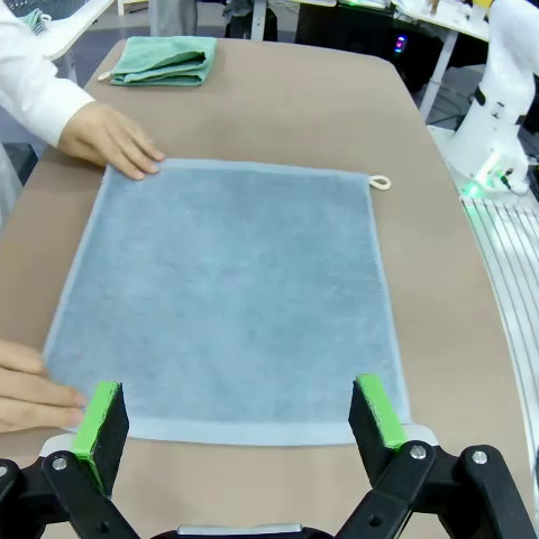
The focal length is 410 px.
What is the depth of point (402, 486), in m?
0.081
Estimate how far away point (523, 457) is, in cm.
31.0
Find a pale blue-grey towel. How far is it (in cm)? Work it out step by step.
Pixel: (228, 292)
Opposite edges: (58, 302), (390, 302)
Apparent size = 390 − 58 = 332 px
True size ≈ 34.3 cm
Distance = focal length × true size / apparent size = 410 × 34.3 / 332 = 42.4 cm
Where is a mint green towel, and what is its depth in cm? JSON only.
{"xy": [161, 58], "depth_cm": 65.5}
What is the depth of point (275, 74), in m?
0.679
